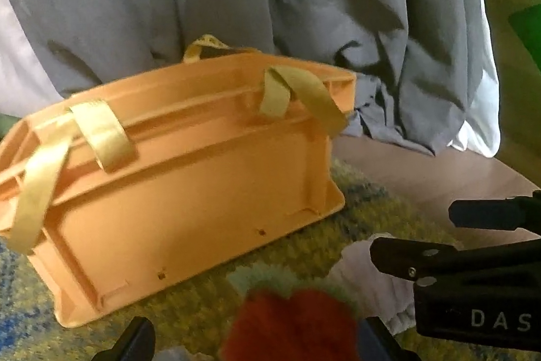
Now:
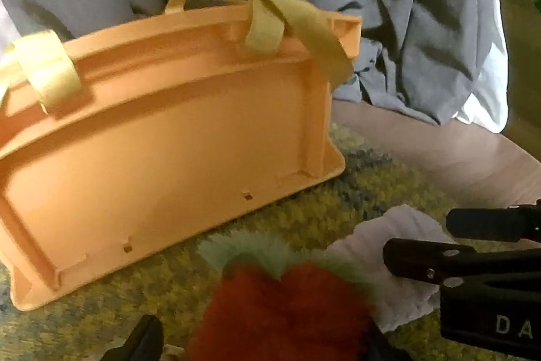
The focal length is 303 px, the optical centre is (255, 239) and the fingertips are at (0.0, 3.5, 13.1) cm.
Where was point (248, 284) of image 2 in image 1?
[264, 303]
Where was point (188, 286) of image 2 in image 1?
[214, 307]
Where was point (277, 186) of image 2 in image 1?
[287, 223]
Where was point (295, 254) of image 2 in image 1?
[300, 281]
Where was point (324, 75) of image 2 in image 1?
[323, 130]
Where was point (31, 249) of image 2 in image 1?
[80, 276]
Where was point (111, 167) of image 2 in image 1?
[151, 210]
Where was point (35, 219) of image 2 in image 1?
[84, 251]
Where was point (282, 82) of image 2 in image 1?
[289, 136]
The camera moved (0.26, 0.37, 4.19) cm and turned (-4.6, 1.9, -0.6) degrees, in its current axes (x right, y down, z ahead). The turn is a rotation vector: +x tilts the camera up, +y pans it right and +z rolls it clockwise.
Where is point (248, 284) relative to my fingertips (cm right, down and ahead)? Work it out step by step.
Match in image 1: (264, 303)
Lens distortion: small
Corrected for the turn = (264, 303) rotated by (4.6, -1.9, 0.6) degrees = (253, 278)
Parallax in y = 278 - 284 = -6 px, too small to triangulate
Estimated depth ≈ 10.9 cm
Right of the camera = (x - centre x) * depth / focal length = (248 - 255) * 10.9 / 303 = -0.3 cm
Down from the camera = (y - centre y) * depth / focal length = (284 - 239) * 10.9 / 303 = 1.6 cm
Offset = (right, down, depth) - fingertips = (-0.3, 1.6, 10.9) - (0.0, 3.5, 13.1) = (-0.3, -1.9, -2.2) cm
Between the fingers? no
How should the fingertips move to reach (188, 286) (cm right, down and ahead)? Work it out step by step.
Match in image 1: (214, 307)
Lens distortion: small
Corrected for the turn = (214, 307) rotated by (4.6, -1.9, 0.6) degrees = (204, 282)
Parallax in x = 204 - 188 = 16 px
Pixels from centre = 204 - 255 = -51 px
Depth = (focal length * move right - pixels from centre * move ahead) / parallax = (303 * 0.26 - (-51) * 4.19) / 16 = (78.78 - (-213.69)) / 16 = 292.47 / 16 = 18.3 cm
Right of the camera = (x - centre x) * depth / focal length = (188 - 255) * 18.3 / 303 = -4.0 cm
Down from the camera = (y - centre y) * depth / focal length = (286 - 239) * 18.3 / 303 = 2.8 cm
Offset = (right, down, depth) - fingertips = (-4.0, 2.8, 18.3) - (0.0, 3.5, 13.1) = (-4.0, -0.7, 5.2) cm
Between the fingers? no
